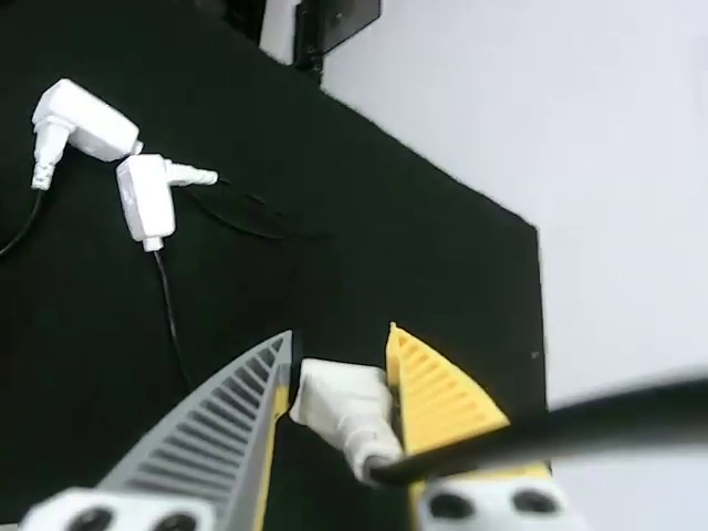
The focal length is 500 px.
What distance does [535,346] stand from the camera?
649 mm

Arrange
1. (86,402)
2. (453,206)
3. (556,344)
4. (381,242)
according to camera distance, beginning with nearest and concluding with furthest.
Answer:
(86,402) < (381,242) < (453,206) < (556,344)

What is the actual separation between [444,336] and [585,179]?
14.63 inches

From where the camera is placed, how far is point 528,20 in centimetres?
86.1

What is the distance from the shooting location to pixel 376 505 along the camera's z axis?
420 millimetres

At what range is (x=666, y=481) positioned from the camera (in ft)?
1.892

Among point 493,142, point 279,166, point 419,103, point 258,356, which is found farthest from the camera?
point 419,103

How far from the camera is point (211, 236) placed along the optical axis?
35.9cm

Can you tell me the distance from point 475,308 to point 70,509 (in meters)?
0.536

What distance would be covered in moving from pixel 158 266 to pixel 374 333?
0.669 ft

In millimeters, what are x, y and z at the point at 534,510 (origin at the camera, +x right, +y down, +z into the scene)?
(29, 38, 76)

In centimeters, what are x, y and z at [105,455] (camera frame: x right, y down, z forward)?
(-13.5, 11.1, 28.7)

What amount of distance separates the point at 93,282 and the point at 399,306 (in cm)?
27.6

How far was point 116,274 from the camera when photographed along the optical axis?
0.310m

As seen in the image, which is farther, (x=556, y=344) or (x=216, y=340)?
(x=556, y=344)

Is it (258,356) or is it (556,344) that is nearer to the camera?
(258,356)

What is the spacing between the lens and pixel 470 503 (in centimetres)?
7.7

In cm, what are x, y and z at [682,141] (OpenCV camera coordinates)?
(43.3, -15.1, 64.3)

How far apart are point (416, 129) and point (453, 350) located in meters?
0.583

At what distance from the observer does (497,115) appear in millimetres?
862

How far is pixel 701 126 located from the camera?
62.9cm

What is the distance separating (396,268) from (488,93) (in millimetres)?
537

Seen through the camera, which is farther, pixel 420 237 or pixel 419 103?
pixel 419 103
